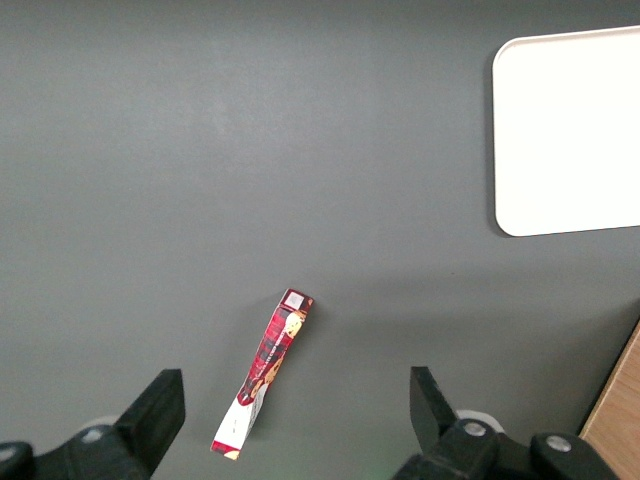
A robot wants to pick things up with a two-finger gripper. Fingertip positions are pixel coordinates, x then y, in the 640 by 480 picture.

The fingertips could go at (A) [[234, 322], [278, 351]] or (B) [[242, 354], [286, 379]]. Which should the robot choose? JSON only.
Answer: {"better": "B", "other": "finger_hits_object"}

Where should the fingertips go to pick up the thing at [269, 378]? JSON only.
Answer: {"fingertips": [[243, 365], [279, 381]]}

